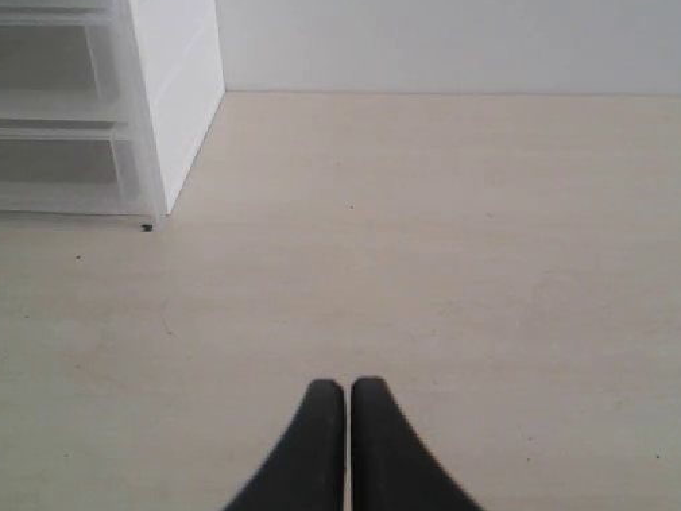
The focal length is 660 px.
(1) Who's farther from the camera here, the surface at (99,267) or the surface at (327,376)?
Solution: the surface at (99,267)
(2) what depth is the surface at (368,282) at
(in cm) Round it. Write numbers in words.
Solution: forty-three centimetres
(3) How far off is the surface at (560,310) from whoever took this picture in cm? Round it. Write numbers in words.
Solution: forty centimetres
